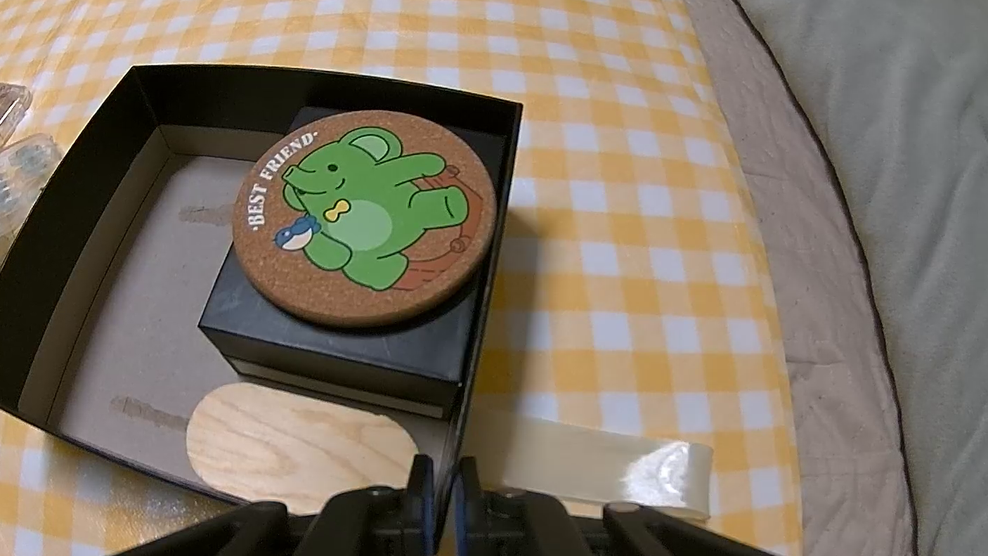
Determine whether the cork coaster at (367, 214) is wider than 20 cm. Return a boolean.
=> false
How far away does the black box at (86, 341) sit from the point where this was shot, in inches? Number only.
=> 8.4
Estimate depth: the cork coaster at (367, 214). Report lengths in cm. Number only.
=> 18.0
